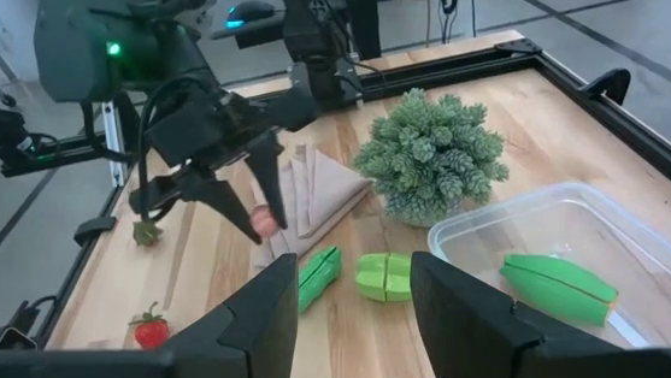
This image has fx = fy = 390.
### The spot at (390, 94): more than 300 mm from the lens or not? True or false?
true

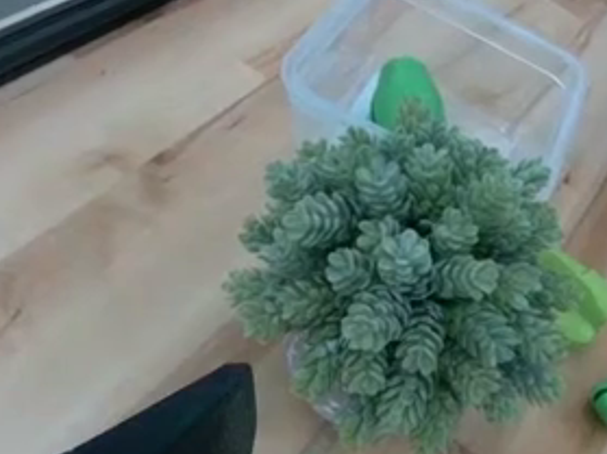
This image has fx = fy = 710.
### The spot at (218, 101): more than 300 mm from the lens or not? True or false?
true

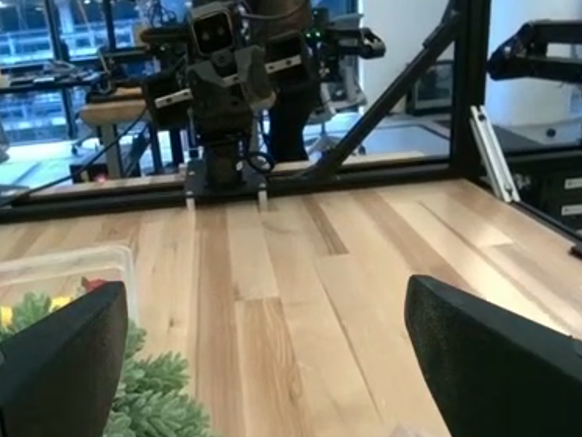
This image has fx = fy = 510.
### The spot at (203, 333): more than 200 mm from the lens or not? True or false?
true

